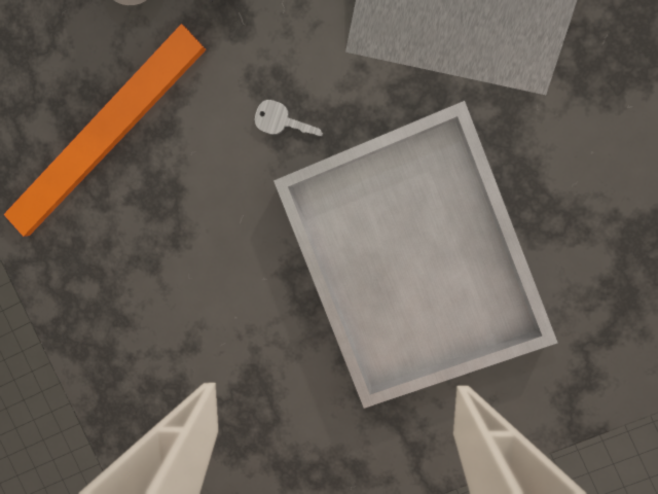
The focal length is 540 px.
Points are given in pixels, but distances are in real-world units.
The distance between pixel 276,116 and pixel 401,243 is 125 millimeters.
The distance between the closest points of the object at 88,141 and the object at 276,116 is 56 millimeters.
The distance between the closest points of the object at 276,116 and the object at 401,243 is 18 millimeters.
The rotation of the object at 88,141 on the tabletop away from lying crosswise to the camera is 43°.
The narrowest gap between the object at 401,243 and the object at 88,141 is 105 millimeters.
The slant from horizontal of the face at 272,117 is 0°.
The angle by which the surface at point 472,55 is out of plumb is 77°.
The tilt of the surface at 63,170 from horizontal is 0°.
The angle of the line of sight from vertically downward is 9°.
